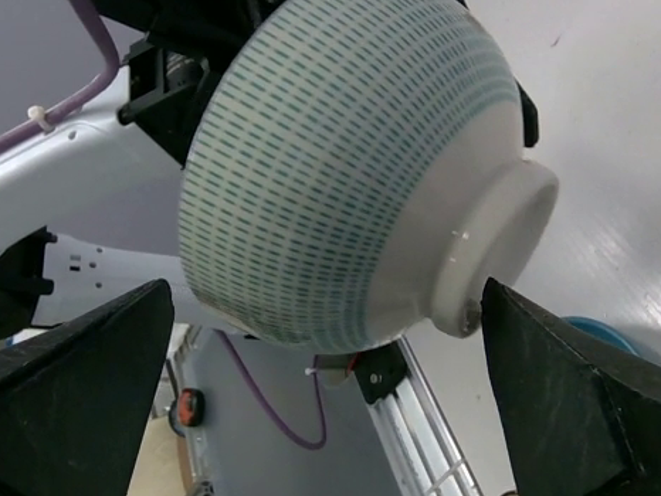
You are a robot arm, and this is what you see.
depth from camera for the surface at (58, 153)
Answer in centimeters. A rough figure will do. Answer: 32
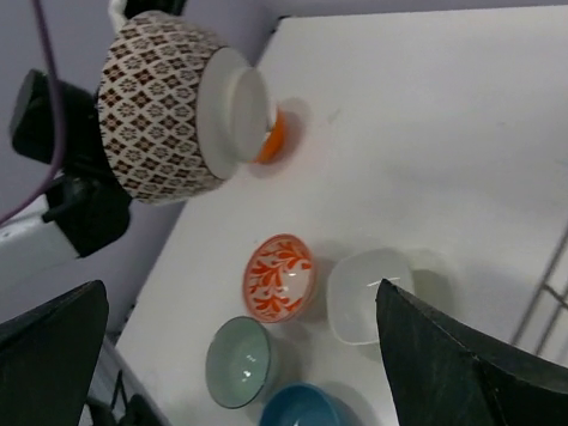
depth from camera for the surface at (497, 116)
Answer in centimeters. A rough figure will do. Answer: 53
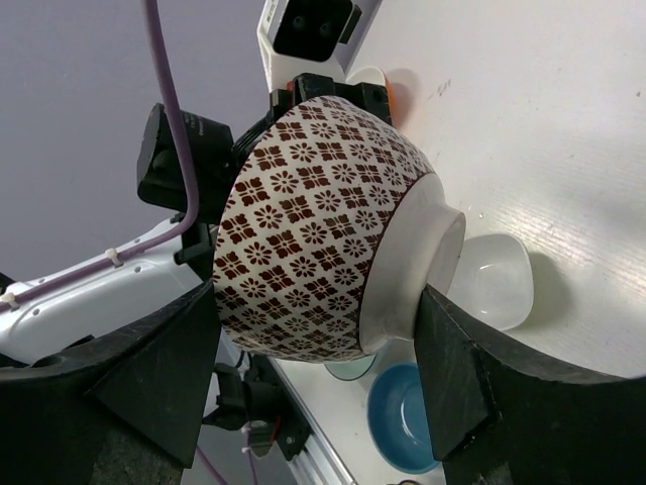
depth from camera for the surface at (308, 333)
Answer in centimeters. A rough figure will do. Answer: 13
